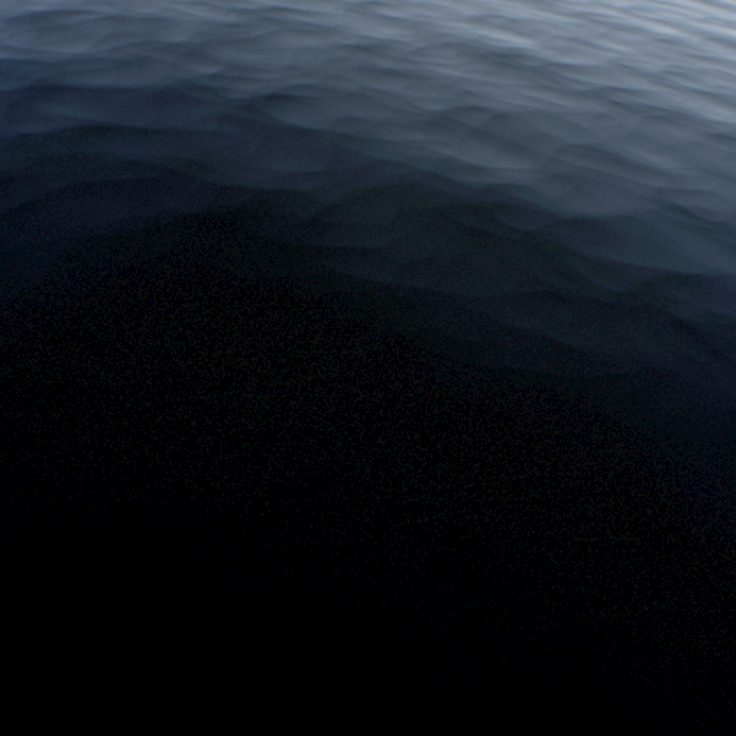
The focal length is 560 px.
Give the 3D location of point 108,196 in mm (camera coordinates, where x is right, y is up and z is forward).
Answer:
(-7882, 5206, 16752)

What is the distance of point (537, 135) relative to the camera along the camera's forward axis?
86.3ft

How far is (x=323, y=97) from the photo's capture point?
25178mm

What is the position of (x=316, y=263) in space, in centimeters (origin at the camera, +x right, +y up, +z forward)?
(-151, 301, 1617)

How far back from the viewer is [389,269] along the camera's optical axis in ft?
54.6

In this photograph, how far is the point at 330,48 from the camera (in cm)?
3029

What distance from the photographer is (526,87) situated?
31.1 metres

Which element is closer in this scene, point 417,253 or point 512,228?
point 417,253

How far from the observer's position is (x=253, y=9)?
32998 millimetres

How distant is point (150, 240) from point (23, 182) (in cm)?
478

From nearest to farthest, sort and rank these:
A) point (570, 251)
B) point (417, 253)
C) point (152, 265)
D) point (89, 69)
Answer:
point (152, 265) → point (417, 253) → point (570, 251) → point (89, 69)

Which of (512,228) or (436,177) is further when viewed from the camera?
(436,177)

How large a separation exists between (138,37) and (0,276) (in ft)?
62.2

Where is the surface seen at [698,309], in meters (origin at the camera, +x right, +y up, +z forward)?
(10.16, 1.83, 18.00)

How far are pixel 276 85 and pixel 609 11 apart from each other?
39.5 meters

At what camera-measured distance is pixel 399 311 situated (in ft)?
50.2

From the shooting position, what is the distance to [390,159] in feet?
71.6

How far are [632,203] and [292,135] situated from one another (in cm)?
1361

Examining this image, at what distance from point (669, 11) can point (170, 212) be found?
5868 cm

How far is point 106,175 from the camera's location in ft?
57.6

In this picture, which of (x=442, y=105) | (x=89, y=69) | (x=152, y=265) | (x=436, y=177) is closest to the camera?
(x=152, y=265)

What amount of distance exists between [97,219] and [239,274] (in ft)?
15.1

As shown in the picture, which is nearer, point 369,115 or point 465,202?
point 465,202
